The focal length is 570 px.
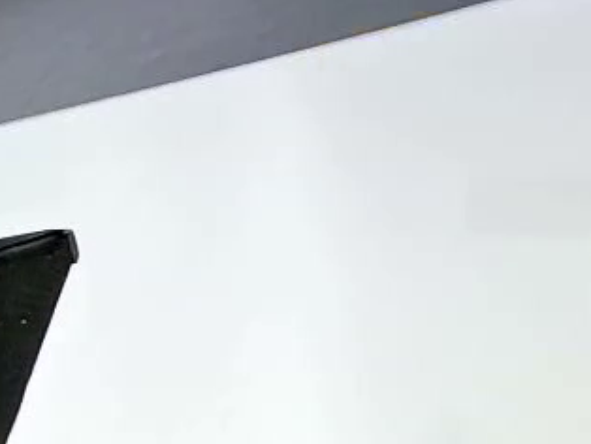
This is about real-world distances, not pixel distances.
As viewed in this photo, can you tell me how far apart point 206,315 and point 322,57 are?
0.223m

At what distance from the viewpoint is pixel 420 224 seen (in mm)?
266

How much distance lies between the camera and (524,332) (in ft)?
0.690

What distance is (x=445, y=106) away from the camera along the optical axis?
32.4 centimetres

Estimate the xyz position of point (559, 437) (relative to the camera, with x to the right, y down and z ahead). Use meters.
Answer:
(0.085, 0.069, 0.179)

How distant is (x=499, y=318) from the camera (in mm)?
218

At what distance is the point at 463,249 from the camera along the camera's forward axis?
9.77 inches

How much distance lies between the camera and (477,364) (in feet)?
0.682

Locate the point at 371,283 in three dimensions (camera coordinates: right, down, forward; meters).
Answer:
(0.034, 0.027, 0.251)

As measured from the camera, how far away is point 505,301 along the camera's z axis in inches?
8.76

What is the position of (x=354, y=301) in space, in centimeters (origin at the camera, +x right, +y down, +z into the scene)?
(2.6, 3.5, 24.6)

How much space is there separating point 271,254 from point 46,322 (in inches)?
7.55

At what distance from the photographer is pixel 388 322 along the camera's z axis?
234 mm

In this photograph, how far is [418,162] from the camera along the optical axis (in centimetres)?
29.8
